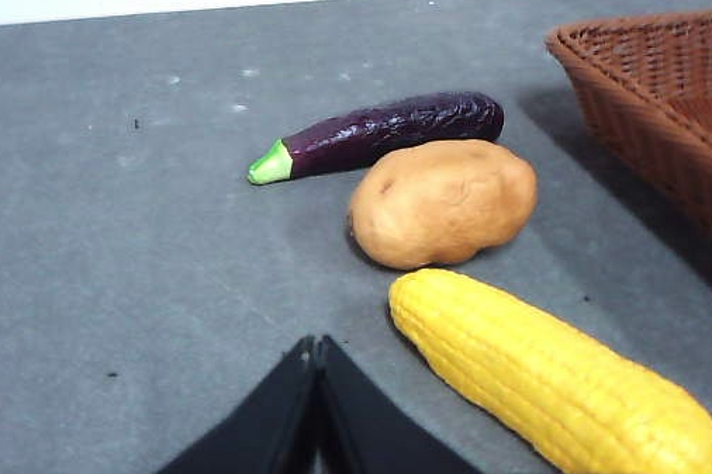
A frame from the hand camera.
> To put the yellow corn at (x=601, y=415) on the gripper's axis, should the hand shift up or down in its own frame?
To aim directly at the yellow corn at (x=601, y=415), the end effector must shift, in its own frame, down.
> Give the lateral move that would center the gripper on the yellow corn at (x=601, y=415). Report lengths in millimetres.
The horizontal offset in the image from the tool tip to the yellow corn at (x=601, y=415) is 91 mm right.
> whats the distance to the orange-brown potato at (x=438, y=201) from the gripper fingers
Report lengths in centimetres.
Right now, the orange-brown potato at (x=438, y=201) is 17.8 cm from the gripper tips.
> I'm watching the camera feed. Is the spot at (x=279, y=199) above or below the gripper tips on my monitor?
In the image, the spot at (x=279, y=199) is above the gripper tips.
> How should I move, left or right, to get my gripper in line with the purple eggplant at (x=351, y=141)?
In the photo, the purple eggplant at (x=351, y=141) is found to the right of the gripper.
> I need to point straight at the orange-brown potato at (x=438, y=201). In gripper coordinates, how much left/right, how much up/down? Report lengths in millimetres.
The alignment correction needed for the orange-brown potato at (x=438, y=201) in the gripper's frame is 57 mm right and 21 mm down.
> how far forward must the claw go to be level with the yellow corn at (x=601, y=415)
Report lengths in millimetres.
The approach-axis offset between the TCP and the yellow corn at (x=601, y=415) is 56 mm.
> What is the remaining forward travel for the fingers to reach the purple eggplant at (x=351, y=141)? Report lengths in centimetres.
Along the gripper's pointing direction, the purple eggplant at (x=351, y=141) lies ahead of the fingertips by 27.2 cm.
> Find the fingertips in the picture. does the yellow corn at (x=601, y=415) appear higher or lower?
In the picture, the yellow corn at (x=601, y=415) appears lower than the fingertips.
